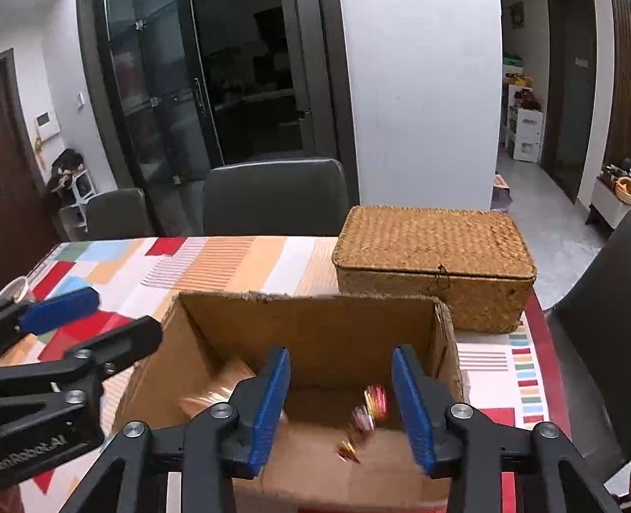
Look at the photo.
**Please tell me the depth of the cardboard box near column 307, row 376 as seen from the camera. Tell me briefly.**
303 mm.

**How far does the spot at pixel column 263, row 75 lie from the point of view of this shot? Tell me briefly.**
1623 mm, roughly.

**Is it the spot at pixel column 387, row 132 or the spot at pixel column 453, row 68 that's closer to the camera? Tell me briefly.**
Should be the spot at pixel column 453, row 68.

